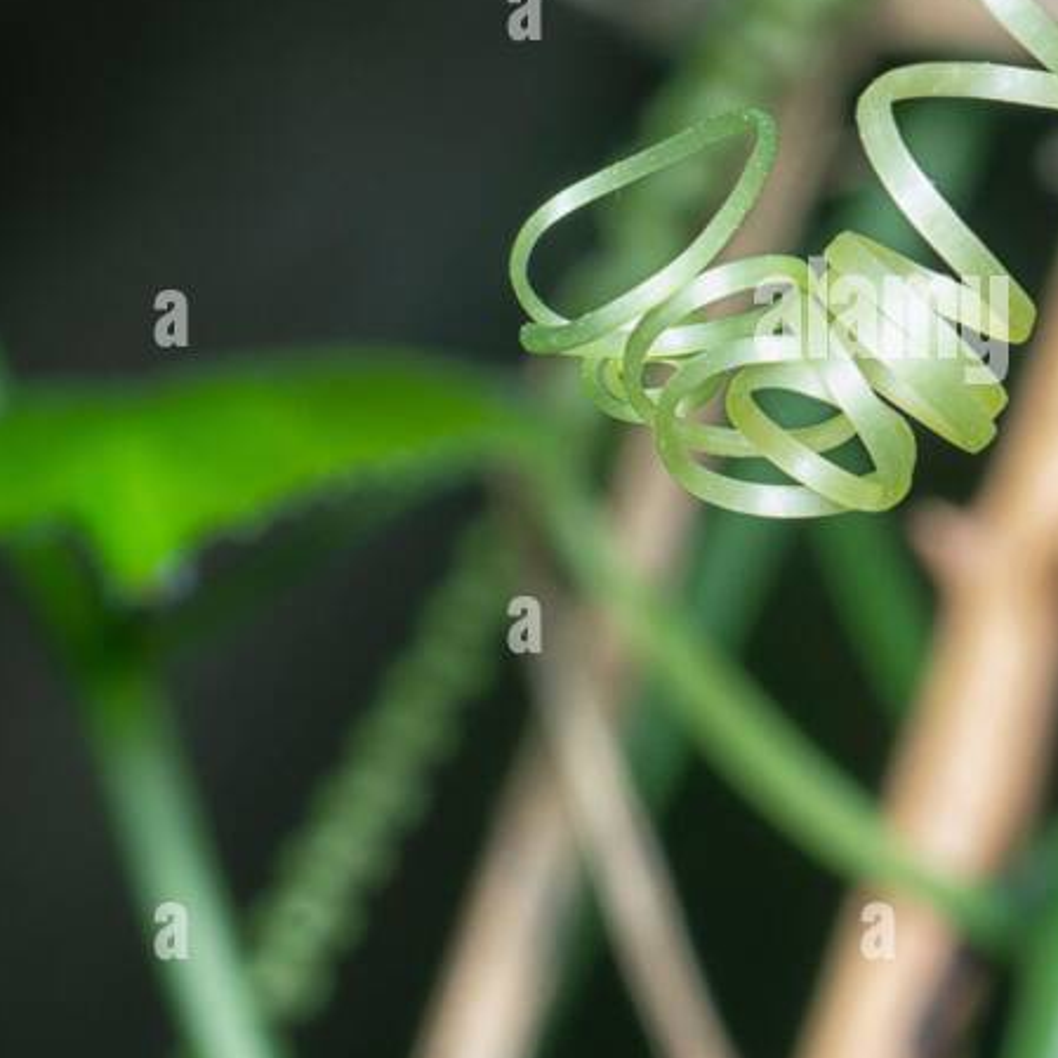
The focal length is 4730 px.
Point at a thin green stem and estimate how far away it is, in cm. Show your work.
Location: (755, 729)
Edges: (533, 488), (1000, 943)
Apparent size = sqrt((1000 - 533)**2 + (943 - 488)**2) = 652 px
Physical size ~ 1.7 cm
Distance from the camera = focal length * physical size / apparent size = 4730 * 1.7 / 652 = 12.3 cm
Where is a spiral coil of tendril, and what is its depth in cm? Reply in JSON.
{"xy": [868, 286], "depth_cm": 10.3}
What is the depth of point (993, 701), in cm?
12.6
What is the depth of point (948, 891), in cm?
12.1
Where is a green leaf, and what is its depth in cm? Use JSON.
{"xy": [142, 465], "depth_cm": 11.7}
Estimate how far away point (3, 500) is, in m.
0.117
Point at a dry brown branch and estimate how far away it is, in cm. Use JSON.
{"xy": [1007, 618], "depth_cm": 12.7}
